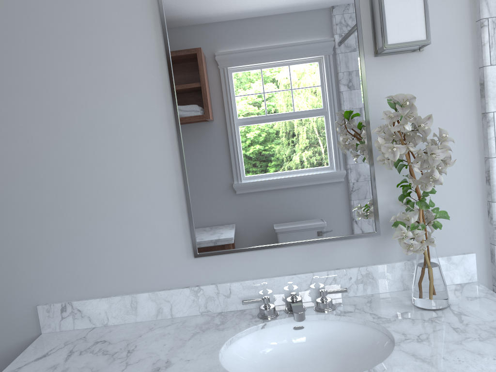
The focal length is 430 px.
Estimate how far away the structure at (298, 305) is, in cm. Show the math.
Edge pixels: (242, 303), (347, 289)
Physical size: about 38.0 cm
Apparent size = sqrt((347 - 242)^2 + (303 - 289)^2) = 106 px
Depth = focal length * physical size / apparent size = 430 * 38.0 / 106 = 154.2 cm
